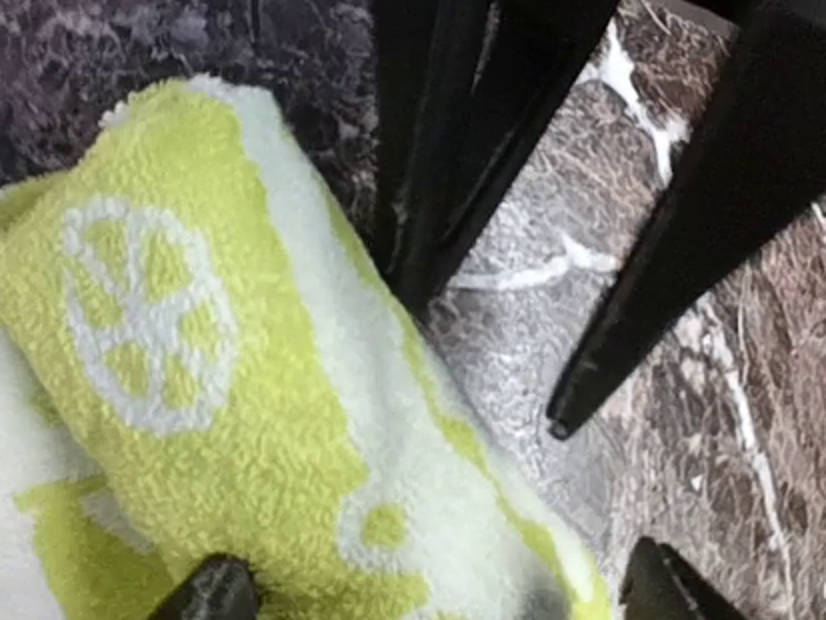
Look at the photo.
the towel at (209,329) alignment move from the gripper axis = Left by 3.1 cm, up by 3.9 cm.
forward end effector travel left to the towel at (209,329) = 1.1 cm.
